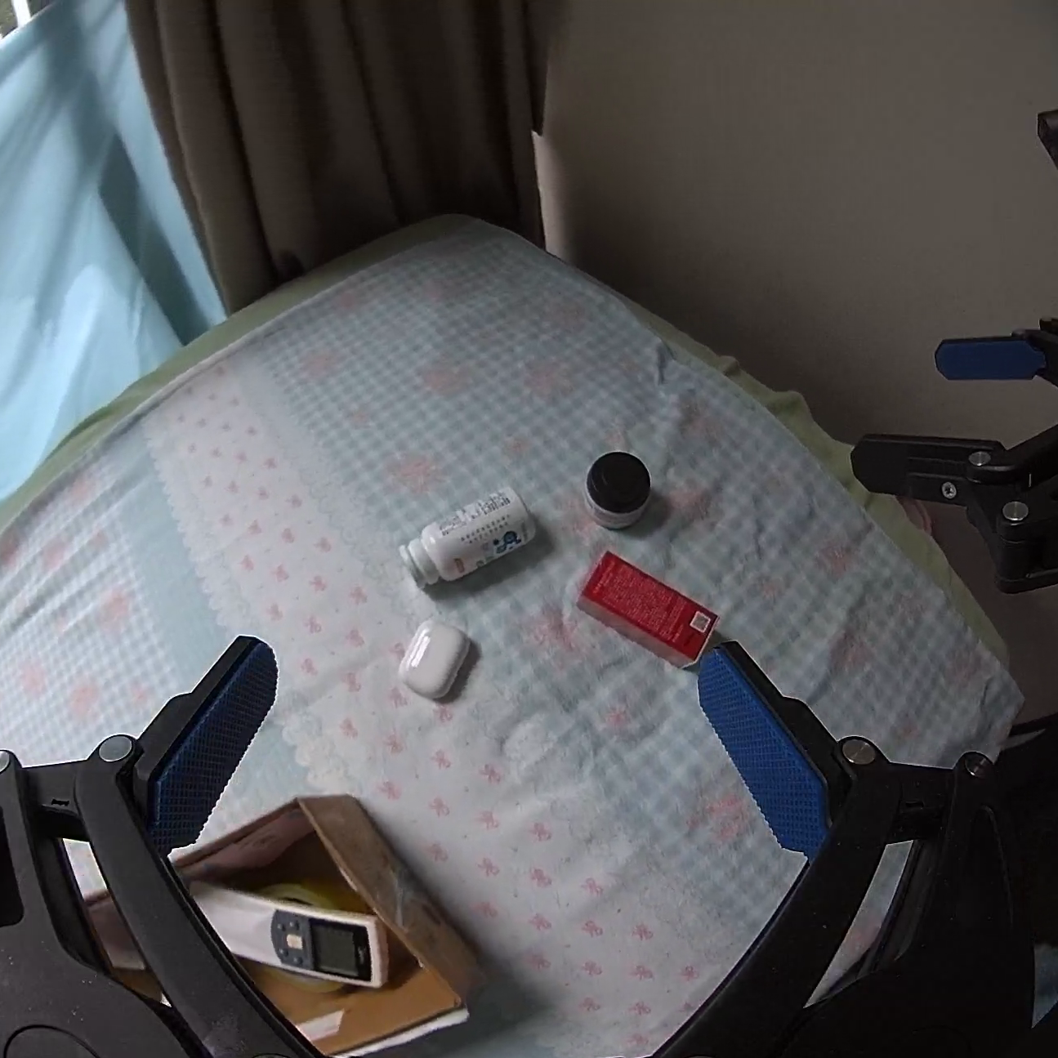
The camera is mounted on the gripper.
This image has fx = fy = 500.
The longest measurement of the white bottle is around 0.108 meters.
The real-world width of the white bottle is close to 0.049 meters.
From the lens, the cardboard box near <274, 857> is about 0.298 meters away.
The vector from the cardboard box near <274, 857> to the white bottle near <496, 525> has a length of 0.330 meters.
